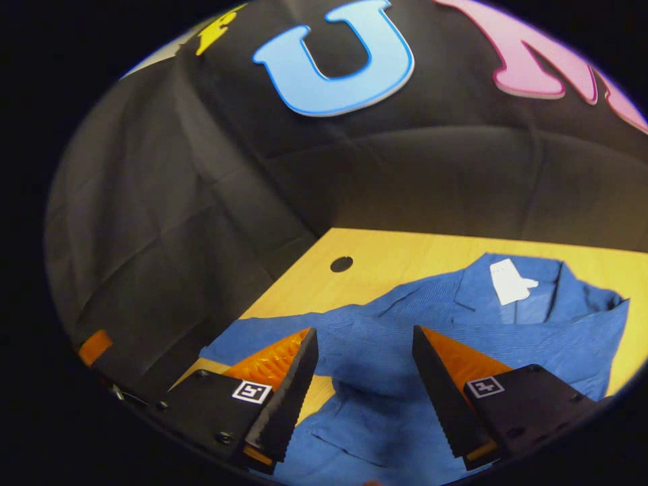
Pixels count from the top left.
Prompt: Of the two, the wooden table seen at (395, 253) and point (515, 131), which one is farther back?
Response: the wooden table seen at (395, 253)

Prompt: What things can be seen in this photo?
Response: There is a blue shirt on a wooden surface, black cloth behind it with colourful letters, and a gripper with two black and orange fingers.

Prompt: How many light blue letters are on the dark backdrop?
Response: One

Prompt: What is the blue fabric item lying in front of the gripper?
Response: It is a blue shirt with a collar.

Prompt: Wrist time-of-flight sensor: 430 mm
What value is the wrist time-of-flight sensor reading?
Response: 430 mm

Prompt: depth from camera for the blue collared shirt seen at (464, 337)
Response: 21.4 cm from the camera.

